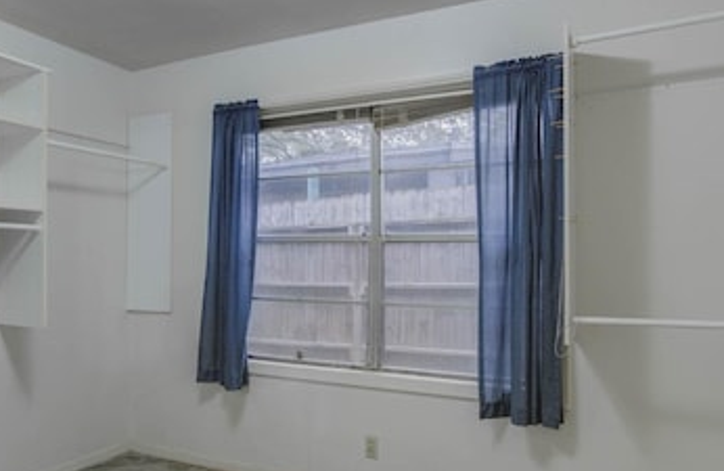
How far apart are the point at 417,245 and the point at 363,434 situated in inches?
40.4

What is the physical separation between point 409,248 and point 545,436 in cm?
108

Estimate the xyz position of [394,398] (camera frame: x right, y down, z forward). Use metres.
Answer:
(0.15, 0.84, 2.95)

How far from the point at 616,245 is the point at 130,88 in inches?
120

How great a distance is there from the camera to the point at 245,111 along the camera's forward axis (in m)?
3.28

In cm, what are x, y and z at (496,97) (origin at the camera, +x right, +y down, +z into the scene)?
(59, -62, 271)

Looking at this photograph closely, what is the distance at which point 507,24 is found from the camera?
2.84 metres

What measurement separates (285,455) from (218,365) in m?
0.64

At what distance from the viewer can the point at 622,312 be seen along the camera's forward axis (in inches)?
102

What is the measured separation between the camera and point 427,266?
2983mm

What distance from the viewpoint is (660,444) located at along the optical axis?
2.50m

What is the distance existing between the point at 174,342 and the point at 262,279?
0.73 metres

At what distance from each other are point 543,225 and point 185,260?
211cm

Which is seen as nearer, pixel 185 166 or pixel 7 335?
pixel 7 335

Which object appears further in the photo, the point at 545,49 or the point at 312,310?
the point at 312,310

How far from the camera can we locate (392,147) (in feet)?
10.2

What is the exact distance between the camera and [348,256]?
3.17 meters

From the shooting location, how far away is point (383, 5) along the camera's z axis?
2.93 m

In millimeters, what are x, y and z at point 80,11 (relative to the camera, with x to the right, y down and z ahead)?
(-1435, -1133, 2856)

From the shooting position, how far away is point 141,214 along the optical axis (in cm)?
365
